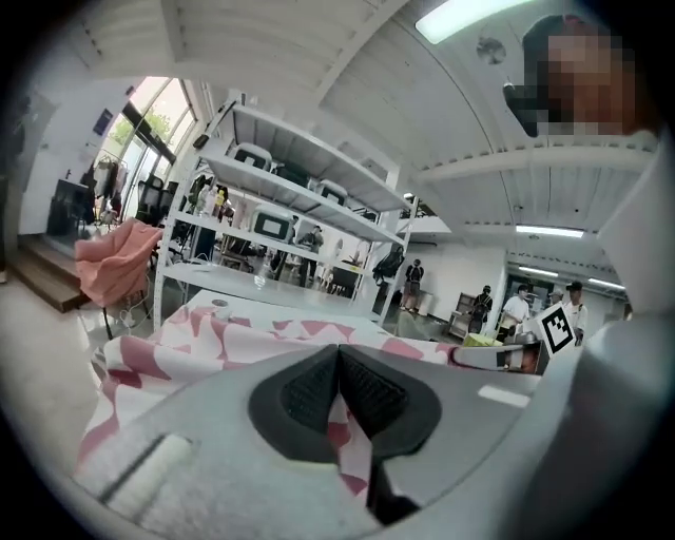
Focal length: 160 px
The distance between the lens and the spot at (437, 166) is 6.8 feet.
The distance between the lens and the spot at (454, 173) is 6.0 feet.
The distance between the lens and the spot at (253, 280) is 4.6 feet.
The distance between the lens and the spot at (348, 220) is 4.9 feet.
